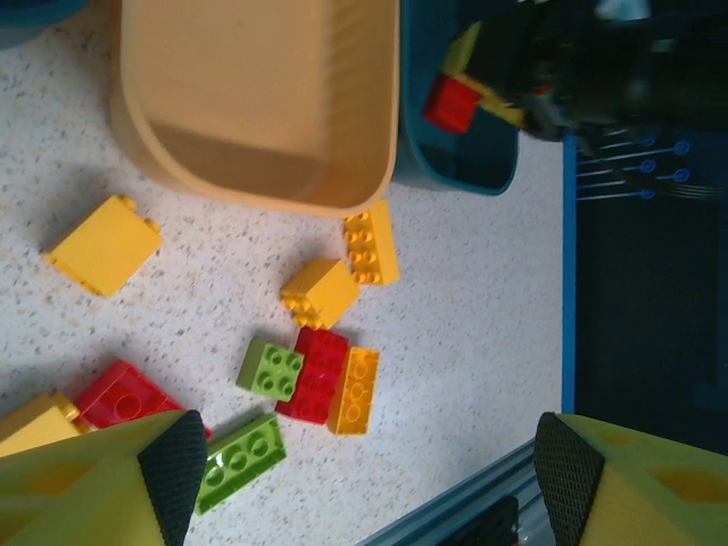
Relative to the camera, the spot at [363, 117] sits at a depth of 30.2 cm.
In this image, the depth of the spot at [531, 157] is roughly 56.3 cm.
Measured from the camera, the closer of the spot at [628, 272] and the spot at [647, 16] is the spot at [647, 16].
